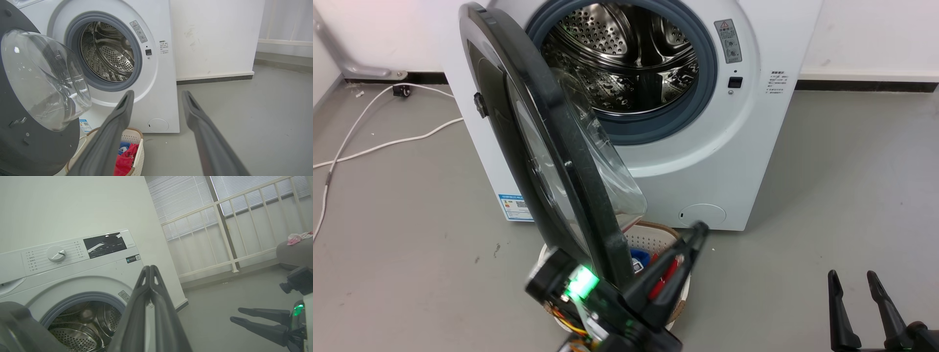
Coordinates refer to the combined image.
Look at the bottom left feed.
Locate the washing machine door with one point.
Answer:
[14,327]

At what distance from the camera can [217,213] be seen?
5.284 feet

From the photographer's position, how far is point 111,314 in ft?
2.666

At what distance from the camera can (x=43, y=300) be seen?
381 mm

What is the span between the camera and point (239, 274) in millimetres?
1644

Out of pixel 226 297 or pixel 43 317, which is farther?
pixel 226 297

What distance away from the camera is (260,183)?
140.7 cm

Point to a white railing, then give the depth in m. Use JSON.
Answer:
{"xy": [220, 225], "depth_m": 1.623}

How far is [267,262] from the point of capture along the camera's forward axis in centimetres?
160.1

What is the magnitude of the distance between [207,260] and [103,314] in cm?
157.5

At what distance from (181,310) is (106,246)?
1.143 m

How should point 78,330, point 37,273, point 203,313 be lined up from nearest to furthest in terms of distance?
point 37,273
point 78,330
point 203,313

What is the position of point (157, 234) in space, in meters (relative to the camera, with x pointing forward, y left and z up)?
(1.292, -0.017, 0.279)

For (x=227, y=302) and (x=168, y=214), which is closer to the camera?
(x=227, y=302)

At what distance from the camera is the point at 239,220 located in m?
1.587

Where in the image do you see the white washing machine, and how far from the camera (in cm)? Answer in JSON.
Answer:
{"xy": [110, 261], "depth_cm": 48.6}

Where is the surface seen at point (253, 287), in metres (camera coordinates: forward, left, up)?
(1.240, -1.043, -0.296)

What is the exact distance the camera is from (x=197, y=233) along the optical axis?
1.770 metres

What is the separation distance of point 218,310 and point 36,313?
124.5 cm

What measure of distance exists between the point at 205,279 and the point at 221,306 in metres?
0.664
